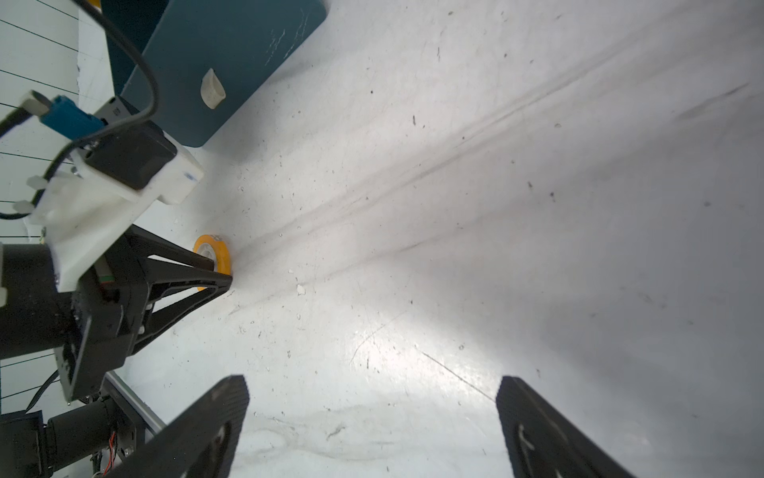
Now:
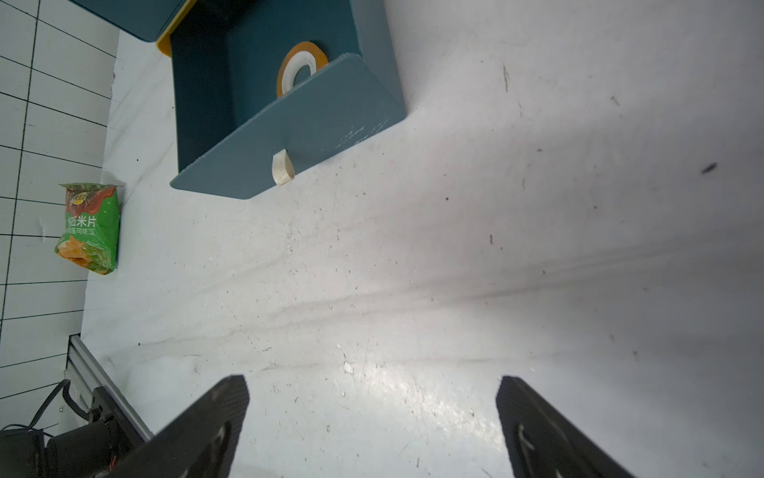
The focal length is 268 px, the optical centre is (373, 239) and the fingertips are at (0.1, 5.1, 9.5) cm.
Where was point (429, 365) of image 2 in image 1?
[369, 264]
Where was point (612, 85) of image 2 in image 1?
out of view
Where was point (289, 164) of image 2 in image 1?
[219, 85]
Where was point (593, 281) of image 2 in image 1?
[509, 132]
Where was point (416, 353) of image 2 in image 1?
[357, 256]
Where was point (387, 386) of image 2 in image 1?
[335, 297]
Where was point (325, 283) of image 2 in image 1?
[273, 213]
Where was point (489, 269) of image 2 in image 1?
[414, 151]
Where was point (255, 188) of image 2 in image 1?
[205, 135]
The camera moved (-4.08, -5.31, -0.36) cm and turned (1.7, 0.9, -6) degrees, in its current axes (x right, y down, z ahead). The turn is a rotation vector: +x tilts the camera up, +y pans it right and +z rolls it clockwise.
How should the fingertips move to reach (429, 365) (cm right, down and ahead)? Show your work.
Same point in image 1: (369, 264)
Lens distortion: small, but non-square pixels can throw off triangulation
Depth by eye ≈ 16.3 cm
Right of the camera ≈ 3.5 cm
Down from the camera ≈ 7.2 cm
Offset = (right, down, depth) − fingertips = (3.5, 7.2, 16.3) − (0.1, 5.1, 9.5) = (3.4, 2.1, 6.8) cm
Between the fingers? no
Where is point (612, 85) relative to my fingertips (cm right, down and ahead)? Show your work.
Same point in image 1: out of view, so can't triangulate
Depth by eye ≈ 12.7 cm
Right of the camera ≈ 11.4 cm
Down from the camera ≈ -6.8 cm
Offset = (right, down, depth) − fingertips = (11.4, -6.8, 12.7) − (0.1, 5.1, 9.5) = (11.3, -11.9, 3.2) cm
Between the fingers? no
